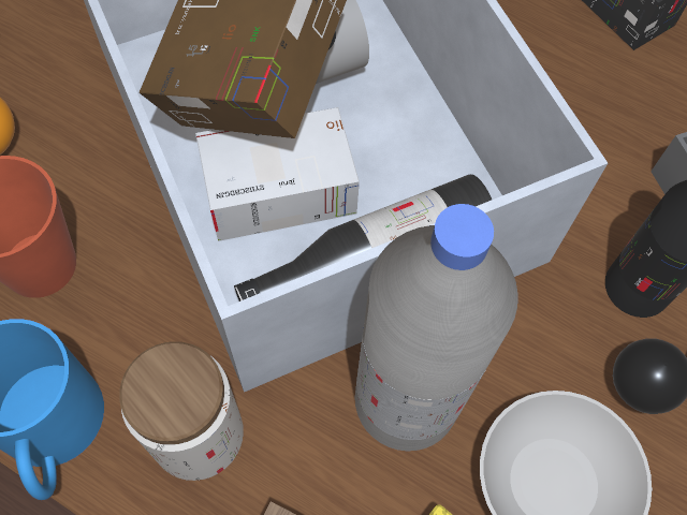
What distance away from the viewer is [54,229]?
64.7cm

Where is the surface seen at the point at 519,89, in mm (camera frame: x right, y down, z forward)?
(143, -137, 666)

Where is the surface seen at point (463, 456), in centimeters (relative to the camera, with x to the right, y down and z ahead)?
(9.8, 16.4, 67.2)

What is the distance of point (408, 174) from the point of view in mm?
783

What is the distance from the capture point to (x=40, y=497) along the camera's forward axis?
1.944 ft

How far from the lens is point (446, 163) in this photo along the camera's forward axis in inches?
31.08

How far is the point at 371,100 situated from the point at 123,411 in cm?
41.5

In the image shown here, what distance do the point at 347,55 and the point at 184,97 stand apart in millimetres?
185

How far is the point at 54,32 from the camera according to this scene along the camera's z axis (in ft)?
2.790

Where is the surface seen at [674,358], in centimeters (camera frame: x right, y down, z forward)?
(26.3, 8.1, 64.9)

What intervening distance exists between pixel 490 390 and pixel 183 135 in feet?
1.236

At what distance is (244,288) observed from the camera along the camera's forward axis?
681 millimetres

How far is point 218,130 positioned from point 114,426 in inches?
10.60

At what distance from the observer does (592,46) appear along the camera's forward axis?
2.818 ft

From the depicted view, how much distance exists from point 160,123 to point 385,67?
23.4cm

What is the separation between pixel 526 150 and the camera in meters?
0.694

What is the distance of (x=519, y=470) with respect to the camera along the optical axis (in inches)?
26.16
